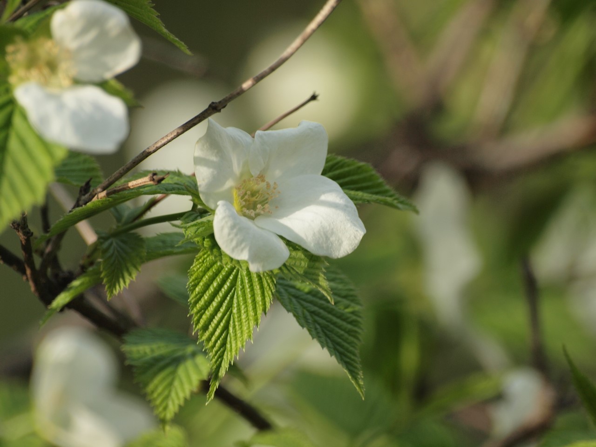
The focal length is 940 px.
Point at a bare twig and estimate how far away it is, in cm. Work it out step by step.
Pixel: (133, 185)
Edge pixels: (91, 199), (168, 174)
Size in pixels = sqrt((168 - 91)^2 + (199 - 174)^2) = 81 px
Actual size: about 1.8 cm
Depth = focal length * actual size / size in pixels = 940 * 1.8 / 81 = 20.9 cm
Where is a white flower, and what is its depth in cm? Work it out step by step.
Pixel: (274, 195)
Edge pixels: (197, 145), (356, 246)
Size in pixels = sqrt((356 - 197)^2 + (246 - 145)^2) = 188 px
Actual size: about 4.4 cm
Depth = focal length * actual size / size in pixels = 940 * 4.4 / 188 = 22.0 cm
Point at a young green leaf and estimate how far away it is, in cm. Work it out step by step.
Pixel: (226, 308)
Edge pixels: (213, 397), (228, 263)
Size in pixels = sqrt((228 - 213)^2 + (397 - 263)^2) = 135 px
Actual size: about 3.2 cm
Depth = focal length * actual size / size in pixels = 940 * 3.2 / 135 = 22.3 cm
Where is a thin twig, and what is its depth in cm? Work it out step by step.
Pixel: (533, 317)
Edge pixels: (526, 256), (543, 375)
Size in pixels = sqrt((543 - 526)^2 + (375 - 256)^2) = 120 px
Actual size: about 4.1 cm
Depth = focal length * actual size / size in pixels = 940 * 4.1 / 120 = 32.1 cm
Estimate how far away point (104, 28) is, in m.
0.208
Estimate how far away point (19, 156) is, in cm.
19.6
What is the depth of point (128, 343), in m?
0.260
